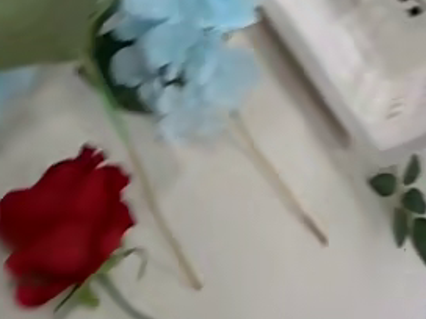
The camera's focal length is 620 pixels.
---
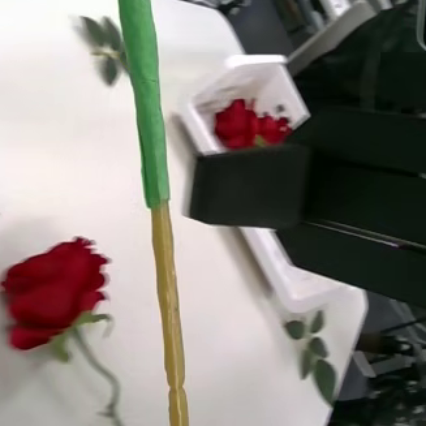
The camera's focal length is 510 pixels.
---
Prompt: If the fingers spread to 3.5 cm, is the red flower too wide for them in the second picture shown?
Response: Yes

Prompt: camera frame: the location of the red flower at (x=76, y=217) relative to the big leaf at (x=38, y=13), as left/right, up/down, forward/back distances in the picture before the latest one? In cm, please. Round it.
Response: 2 right, 11 down, 2 forward

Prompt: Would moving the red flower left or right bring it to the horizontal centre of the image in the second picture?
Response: right

